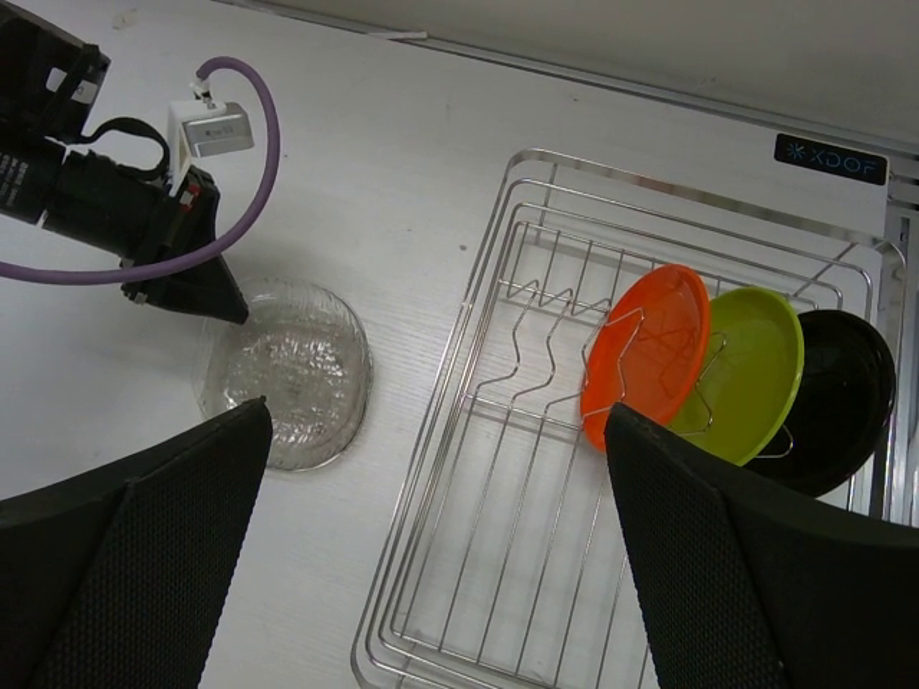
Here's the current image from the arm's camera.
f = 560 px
On which side should I place a label so it stays clear of the green plate at (748, 388), right or left?
=> Left.
Which side edge of the image, left or right, would the black plate at (843, 402) reach if pushed sideways along the longest route out?
=> Left.
